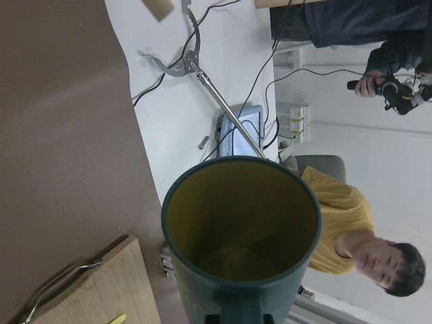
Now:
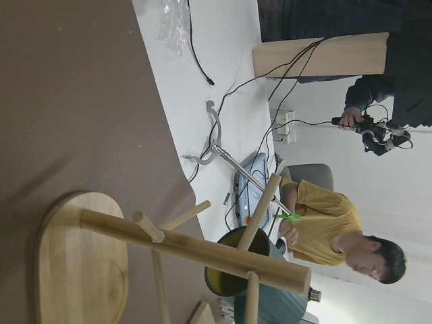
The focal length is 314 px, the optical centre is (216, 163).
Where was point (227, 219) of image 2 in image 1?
hidden
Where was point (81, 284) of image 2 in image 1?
out of view
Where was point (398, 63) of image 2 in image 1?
out of view
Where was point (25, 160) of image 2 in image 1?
out of view
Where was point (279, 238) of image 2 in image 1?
hidden
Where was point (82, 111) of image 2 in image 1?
out of view
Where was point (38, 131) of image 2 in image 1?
out of view
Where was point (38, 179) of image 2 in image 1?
out of view
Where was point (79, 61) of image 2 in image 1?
out of view
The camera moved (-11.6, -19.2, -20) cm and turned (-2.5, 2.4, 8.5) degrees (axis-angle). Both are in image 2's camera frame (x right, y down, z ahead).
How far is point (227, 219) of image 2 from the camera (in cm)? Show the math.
Match in image 1: hidden, so can't triangulate
Depth ≈ 101.1 cm
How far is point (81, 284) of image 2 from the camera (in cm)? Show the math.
Match in image 1: out of view, so can't triangulate
Depth ≈ 40.7 cm
